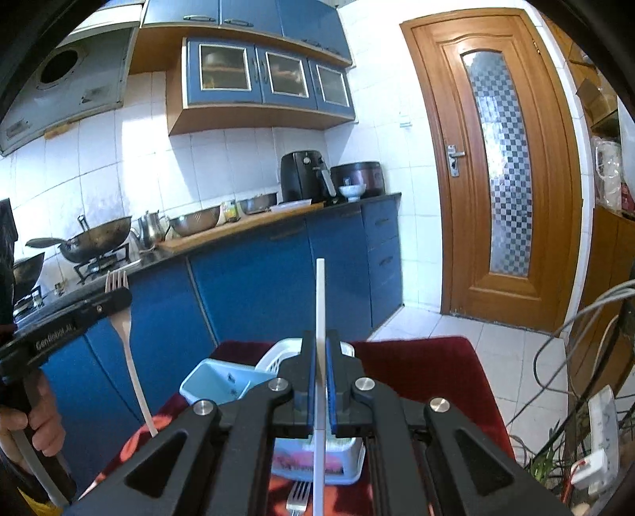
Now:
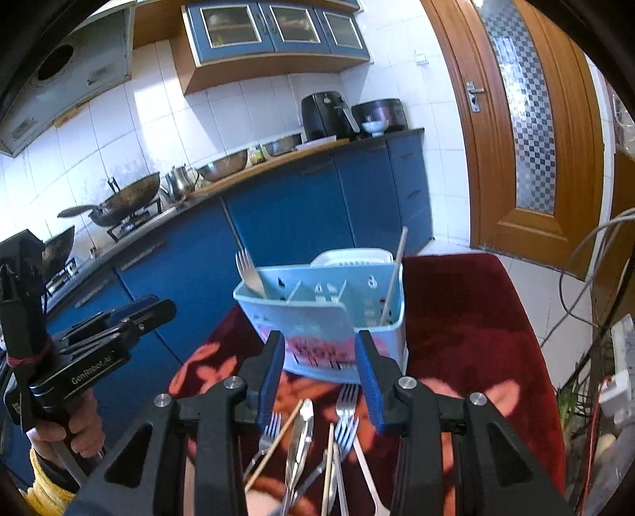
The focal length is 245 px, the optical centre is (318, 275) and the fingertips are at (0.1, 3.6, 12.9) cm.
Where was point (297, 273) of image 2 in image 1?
[247, 373]
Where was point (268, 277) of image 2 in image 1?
[217, 371]
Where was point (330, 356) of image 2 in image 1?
[279, 459]
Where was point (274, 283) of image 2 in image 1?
[224, 377]
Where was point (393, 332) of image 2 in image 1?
[346, 452]
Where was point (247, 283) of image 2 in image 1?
[195, 377]
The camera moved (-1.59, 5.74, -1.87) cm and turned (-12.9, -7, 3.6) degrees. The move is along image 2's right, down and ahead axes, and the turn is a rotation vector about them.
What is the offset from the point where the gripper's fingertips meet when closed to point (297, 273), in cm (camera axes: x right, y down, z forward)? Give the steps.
In image 1: (247, 373)
Lens distortion: too large to triangulate
Depth ≈ 30.2 cm
Right of the camera = (x − centre x) × depth ÷ focal length = (297 − 318) × 30.2 ÷ 245 = -2.6 cm
Down from the camera = (y − centre y) × depth ÷ focal length = (273 − 275) × 30.2 ÷ 245 = -0.2 cm
From the fingertips = (right, down, depth) − fingertips = (-2.6, -0.2, 30.2) − (0.1, 3.6, 12.9) = (-2.7, -3.8, 17.3) cm
Would the fingertips close on that exact spot? no
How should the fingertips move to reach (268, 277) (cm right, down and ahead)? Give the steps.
In image 1: (217, 371)
Lens distortion: too large to triangulate
Depth ≈ 32.1 cm
Right of the camera ≈ -6.7 cm
Down from the camera ≈ 0.2 cm
From the fingertips = (right, down, depth) − fingertips = (-6.7, 0.2, 32.1) − (0.1, 3.6, 12.9) = (-6.8, -3.4, 19.2) cm
Would the fingertips close on that exact spot? no
